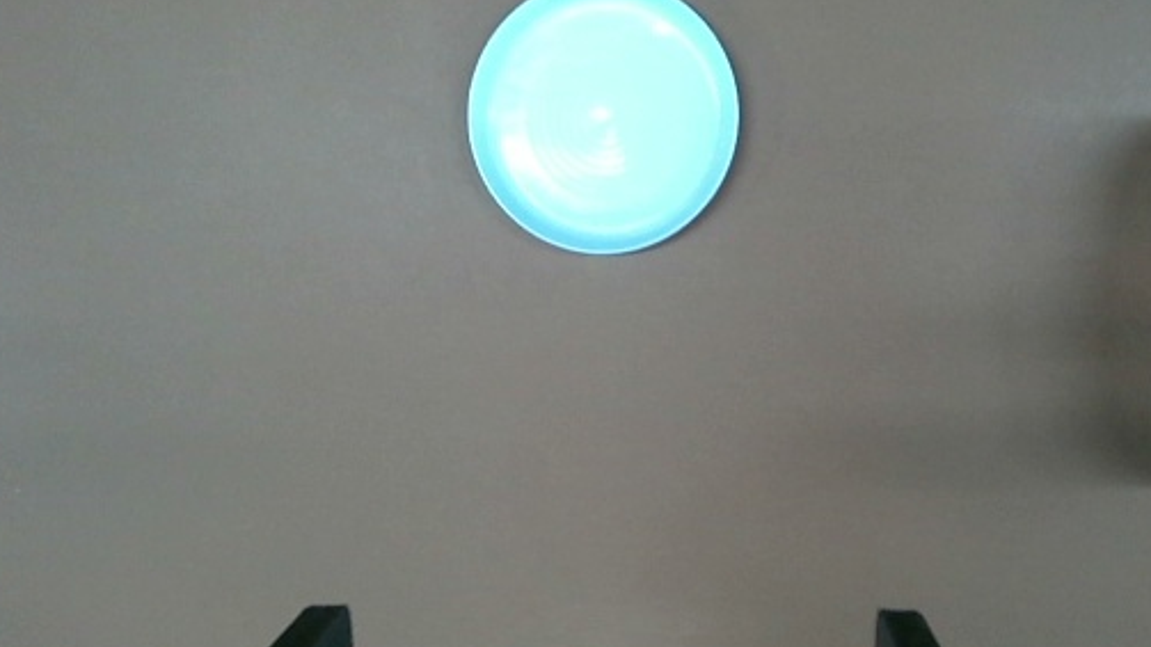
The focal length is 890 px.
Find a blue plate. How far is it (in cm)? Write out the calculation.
Position in the image: (605, 115)
Edges: (467, 115), (740, 115)
Apparent size = 740 - 467 = 273 px
Physical size: about 18.7 cm
Distance = focal length * physical size / apparent size = 890 * 18.7 / 273 = 61.0 cm
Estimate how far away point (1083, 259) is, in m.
0.608
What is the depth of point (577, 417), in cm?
64.4
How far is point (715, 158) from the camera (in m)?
0.606
